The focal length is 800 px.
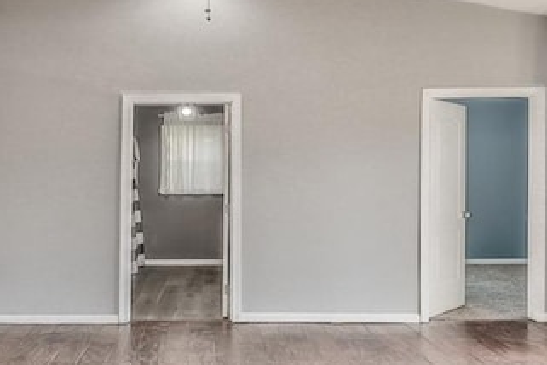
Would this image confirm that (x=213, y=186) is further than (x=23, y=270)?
Yes

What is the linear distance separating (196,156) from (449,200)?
4.99 meters

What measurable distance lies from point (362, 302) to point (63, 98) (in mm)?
3136

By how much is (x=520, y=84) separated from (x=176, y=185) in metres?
5.80

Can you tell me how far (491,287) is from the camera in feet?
30.3

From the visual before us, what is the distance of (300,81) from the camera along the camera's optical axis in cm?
704

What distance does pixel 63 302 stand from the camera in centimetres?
701

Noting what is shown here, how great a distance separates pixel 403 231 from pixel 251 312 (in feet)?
4.94

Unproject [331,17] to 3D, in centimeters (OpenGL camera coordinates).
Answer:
(51, 143, -705)

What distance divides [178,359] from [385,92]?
2.97 metres

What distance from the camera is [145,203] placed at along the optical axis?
11490 mm

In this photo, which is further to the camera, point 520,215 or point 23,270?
point 520,215

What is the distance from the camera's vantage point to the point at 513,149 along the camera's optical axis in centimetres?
1202

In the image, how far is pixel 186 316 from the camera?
24.2ft

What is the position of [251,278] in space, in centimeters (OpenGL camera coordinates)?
(-19, -84, -700)

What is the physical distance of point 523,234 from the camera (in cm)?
1186

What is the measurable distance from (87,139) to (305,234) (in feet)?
6.75

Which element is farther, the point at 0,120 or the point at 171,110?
the point at 171,110

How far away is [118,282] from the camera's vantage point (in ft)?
23.0

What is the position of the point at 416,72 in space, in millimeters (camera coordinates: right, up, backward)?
(1256, 961, -7028)

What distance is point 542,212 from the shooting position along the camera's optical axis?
22.8ft
